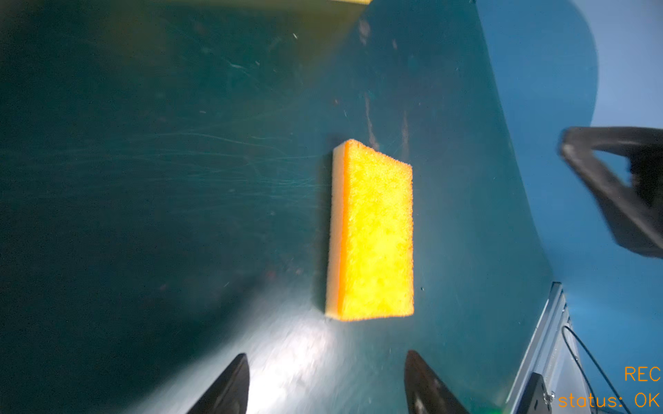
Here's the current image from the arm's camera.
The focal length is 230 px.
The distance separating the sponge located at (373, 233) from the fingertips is 9 centimetres.
